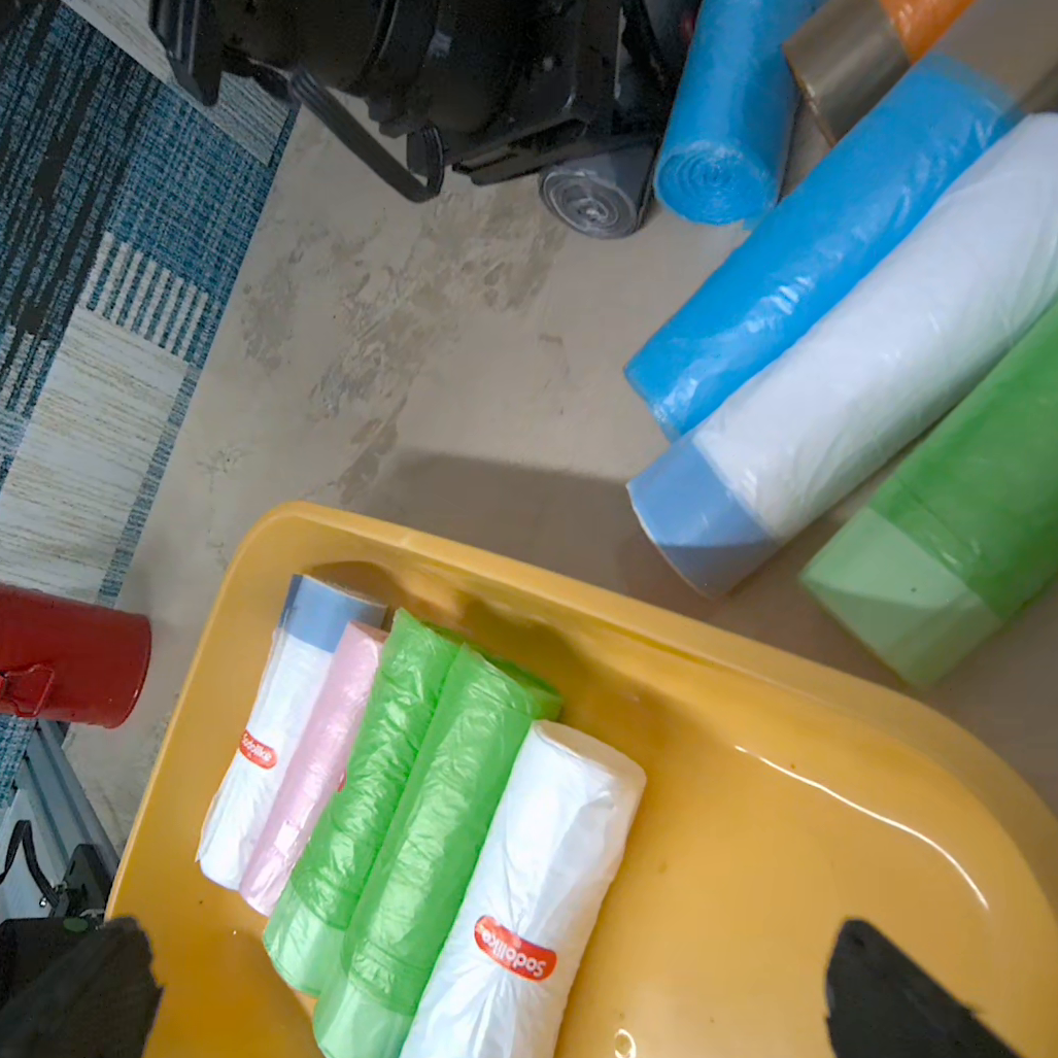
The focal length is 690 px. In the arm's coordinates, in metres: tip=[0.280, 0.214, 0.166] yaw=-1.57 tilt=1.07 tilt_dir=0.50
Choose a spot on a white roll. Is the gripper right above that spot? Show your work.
White roll: at (475, 1057)
Where the gripper would land: (838, 931)
Gap right in the image ≈ -0.101 m
Gap up in the image ≈ -0.035 m
Image right, in the arm's axes = (cos(yaw), sin(yaw)) = (cos(-1.57), sin(-1.57)) = (0.001, -1.000)
Image up, in the arm's axes = (-sin(yaw), cos(yaw)) = (1.000, 0.001)
Move = gap right × image right + gap up × image up = -0.101 × (0.001, -1.000) + (-0.035) × (1.000, 0.001) = (-0.035, 0.101) m
Target = tip + move = (0.280, 0.214) + (-0.035, 0.101) = (0.245, 0.315) m
Length of the move = √((-0.035)² + 0.101²) = 0.107 m
Lined up (within 0.02 m)? 0.107 ≥ 0.02, so no
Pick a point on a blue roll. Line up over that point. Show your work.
Blue roll: at (860, 203)
Where the gripper would land: (838, 931)
Gap right in the image ≈ 0.056 m
Gap up in the image ≈ 0.190 m
Image right, in the arm's axes = (cos(yaw), sin(yaw)) = (cos(-1.57), sin(-1.57)) = (0.001, -1.000)
Image up, in the arm's axes = (-sin(yaw), cos(yaw)) = (1.000, 0.001)
Move = gap right × image right + gap up × image up = 0.056 × (0.001, -1.000) + 0.190 × (1.000, 0.001) = (0.190, -0.056) m
Target = tip + move = (0.280, 0.214) + (0.190, -0.056) = (0.470, 0.158) m
Length of the move = √(0.190² + (-0.056)²) = 0.198 m
Lined up before moving (within 0.02 m)? 0.198 ≥ 0.02, so no
